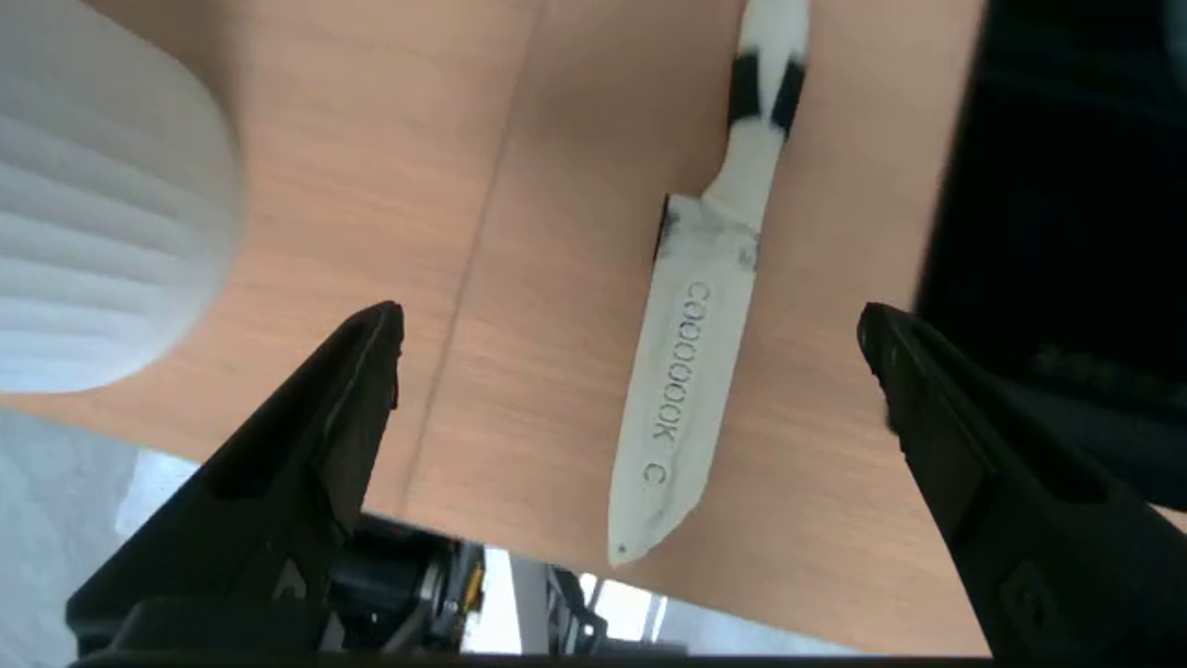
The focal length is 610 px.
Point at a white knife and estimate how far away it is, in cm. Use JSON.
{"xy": [707, 253], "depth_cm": 27.6}
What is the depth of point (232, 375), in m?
0.29
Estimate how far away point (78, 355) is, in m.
0.23
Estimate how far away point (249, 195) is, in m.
0.29
